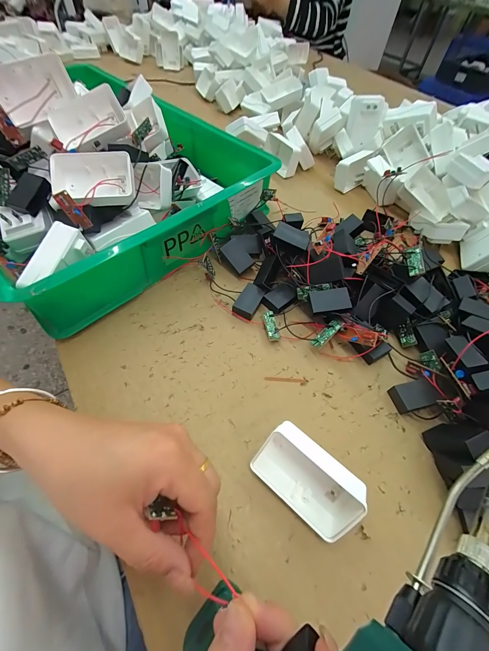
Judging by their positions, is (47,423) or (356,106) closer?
(47,423)

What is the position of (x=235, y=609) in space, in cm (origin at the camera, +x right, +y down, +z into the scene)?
(-0.5, 14.0, 13.1)

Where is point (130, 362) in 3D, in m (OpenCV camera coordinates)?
(-0.134, 0.044, 0.313)

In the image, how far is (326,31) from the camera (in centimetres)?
126.9

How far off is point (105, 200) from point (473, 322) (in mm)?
449

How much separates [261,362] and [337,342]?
104mm

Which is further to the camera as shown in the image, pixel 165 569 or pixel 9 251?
pixel 9 251

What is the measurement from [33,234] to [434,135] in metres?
0.666

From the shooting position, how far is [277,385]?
0.307 metres

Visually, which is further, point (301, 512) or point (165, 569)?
point (301, 512)

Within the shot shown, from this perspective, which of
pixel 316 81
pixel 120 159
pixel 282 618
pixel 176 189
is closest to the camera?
pixel 282 618

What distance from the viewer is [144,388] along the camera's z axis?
29.7 cm

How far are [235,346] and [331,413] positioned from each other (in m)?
0.134

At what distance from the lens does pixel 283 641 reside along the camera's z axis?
0.129 m

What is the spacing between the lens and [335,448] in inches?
10.71

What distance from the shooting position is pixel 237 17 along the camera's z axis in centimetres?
91.8

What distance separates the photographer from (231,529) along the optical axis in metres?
0.232

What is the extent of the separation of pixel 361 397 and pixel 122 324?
30.4 centimetres

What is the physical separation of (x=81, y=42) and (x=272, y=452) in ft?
4.801

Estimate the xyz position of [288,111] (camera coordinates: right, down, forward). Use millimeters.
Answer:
(109, -535, 665)

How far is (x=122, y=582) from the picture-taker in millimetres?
274

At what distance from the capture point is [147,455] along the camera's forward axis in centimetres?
15.2

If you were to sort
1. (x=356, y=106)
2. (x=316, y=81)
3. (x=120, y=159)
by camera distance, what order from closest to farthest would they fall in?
(x=120, y=159) → (x=356, y=106) → (x=316, y=81)
